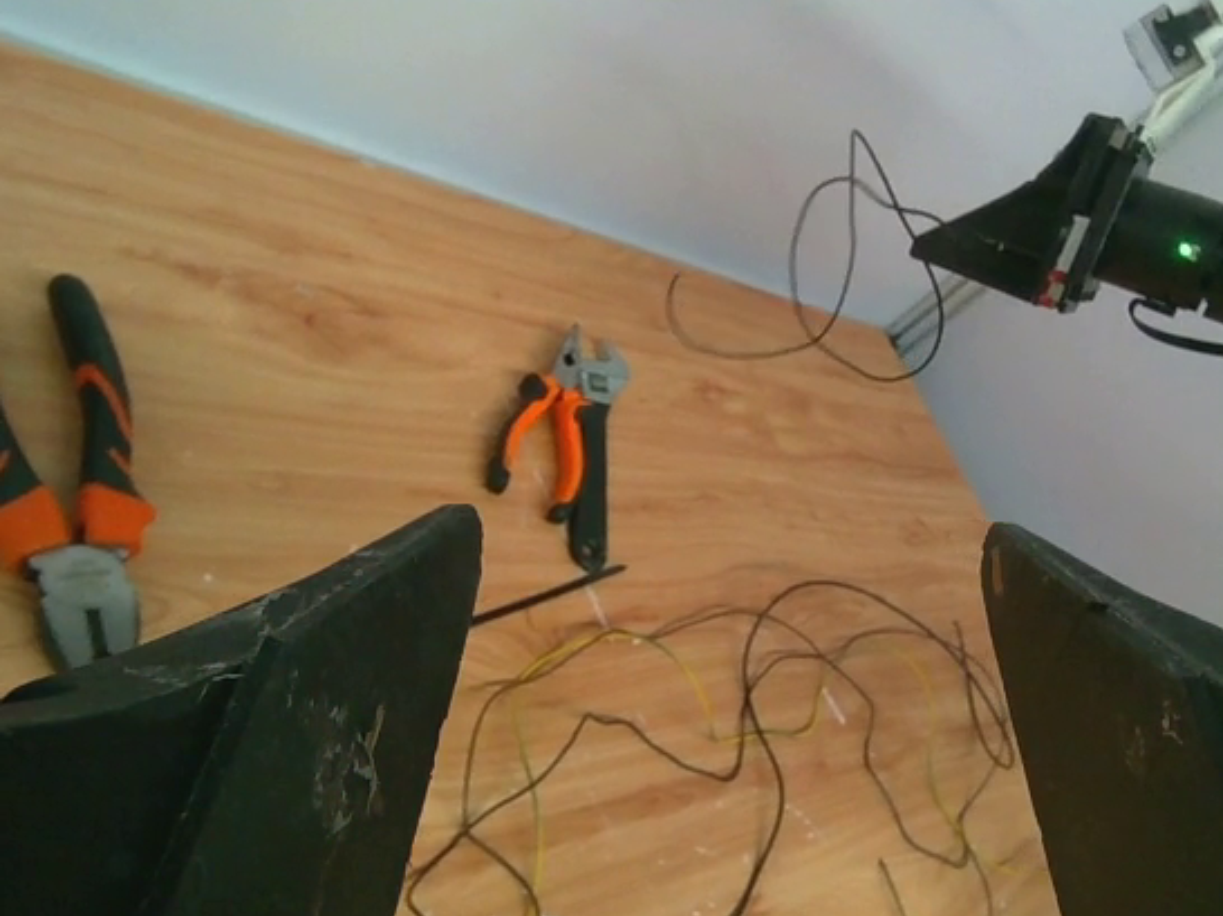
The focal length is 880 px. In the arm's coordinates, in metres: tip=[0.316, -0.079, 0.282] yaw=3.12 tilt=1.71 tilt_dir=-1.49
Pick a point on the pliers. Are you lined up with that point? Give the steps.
Pliers: pixel (77, 565)
Going straight down, the gripper lands: below the image
Offset right in the image ≈ -0.111 m
Offset up in the image ≈ 0.100 m
Image right, in the arm's axes = (cos(yaw), sin(yaw)) = (cos(3.12), sin(3.12)) = (-1.000, 0.022)
Image up, in the arm's axes = (-sin(yaw), cos(yaw)) = (-0.022, -1.000)
Move = offset right * image right + offset up * image up = -0.111 * (-1.000, 0.022) + 0.100 * (-0.022, -1.000) = (0.109, -0.102) m
Goal = tip + move = (0.316, -0.079) + (0.109, -0.102) = (0.425, -0.181) m
Length of the move = sqrt(0.109^2 + (-0.102)^2) = 0.149 m
Lined up (within 0.02 m)? 0.149 >= 0.02, so no
